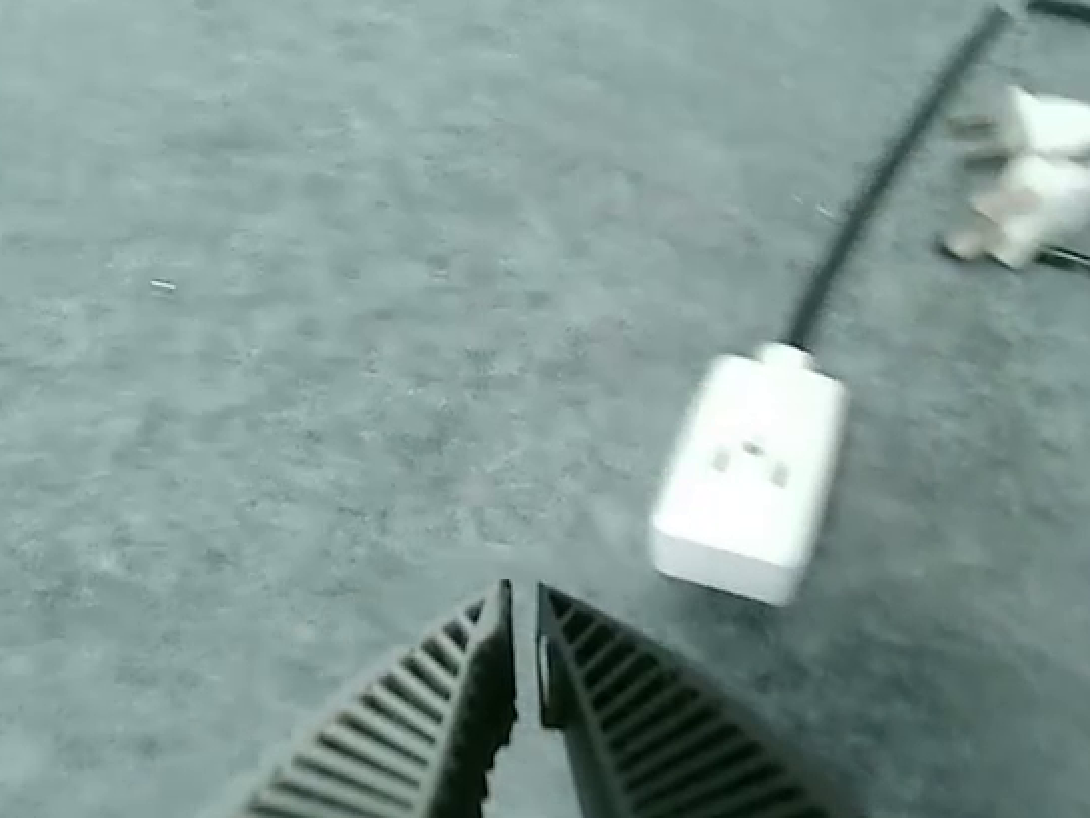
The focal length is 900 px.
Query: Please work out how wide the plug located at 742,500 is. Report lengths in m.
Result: Around 0.031 meters, I'd say.
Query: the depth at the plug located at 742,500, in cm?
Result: I'd say 17.3 centimeters.
